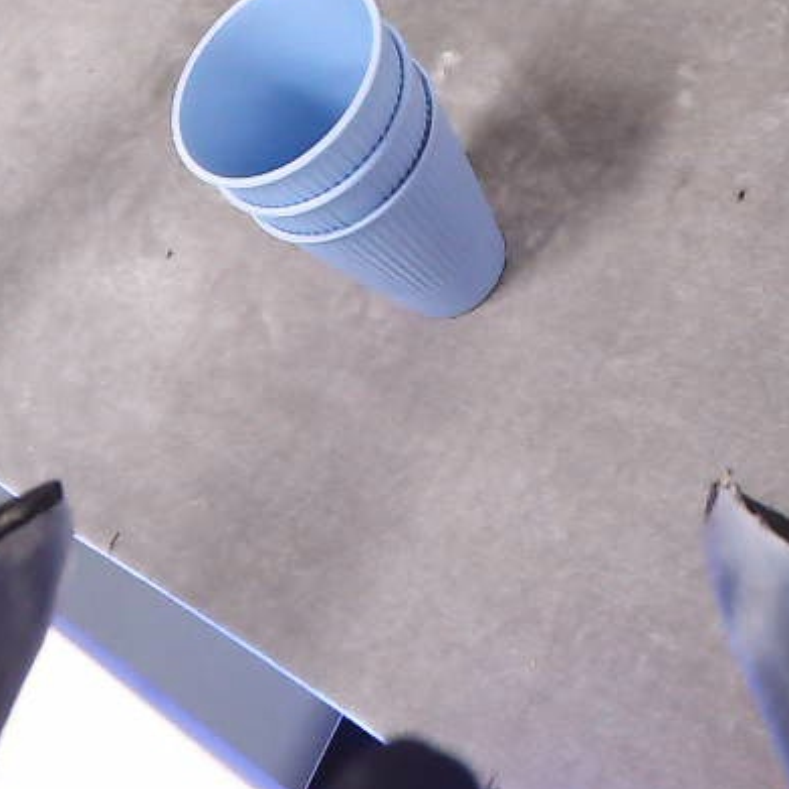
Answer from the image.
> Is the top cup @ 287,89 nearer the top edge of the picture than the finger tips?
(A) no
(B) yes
B
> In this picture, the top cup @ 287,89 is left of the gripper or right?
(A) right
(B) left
B
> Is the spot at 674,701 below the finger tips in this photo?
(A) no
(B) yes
B
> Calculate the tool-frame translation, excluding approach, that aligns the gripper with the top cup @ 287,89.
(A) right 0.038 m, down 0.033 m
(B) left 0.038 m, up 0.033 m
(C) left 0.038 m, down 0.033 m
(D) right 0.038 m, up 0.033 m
B
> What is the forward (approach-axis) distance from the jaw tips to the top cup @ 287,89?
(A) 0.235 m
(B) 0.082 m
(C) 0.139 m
A
